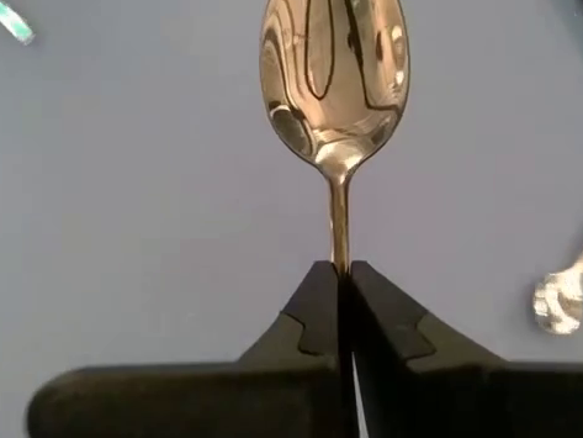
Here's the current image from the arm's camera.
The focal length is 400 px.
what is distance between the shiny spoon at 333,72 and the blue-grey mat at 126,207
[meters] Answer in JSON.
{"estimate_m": 0.207}
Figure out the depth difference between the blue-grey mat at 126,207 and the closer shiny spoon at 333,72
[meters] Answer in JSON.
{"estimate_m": 0.168}
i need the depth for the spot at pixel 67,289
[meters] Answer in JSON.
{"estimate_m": 0.251}
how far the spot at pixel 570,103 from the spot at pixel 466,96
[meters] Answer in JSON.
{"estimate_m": 0.076}
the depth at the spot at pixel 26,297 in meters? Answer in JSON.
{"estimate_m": 0.249}
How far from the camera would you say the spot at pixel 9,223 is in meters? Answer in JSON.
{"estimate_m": 0.261}
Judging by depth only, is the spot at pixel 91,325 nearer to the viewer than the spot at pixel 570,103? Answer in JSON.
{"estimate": true}
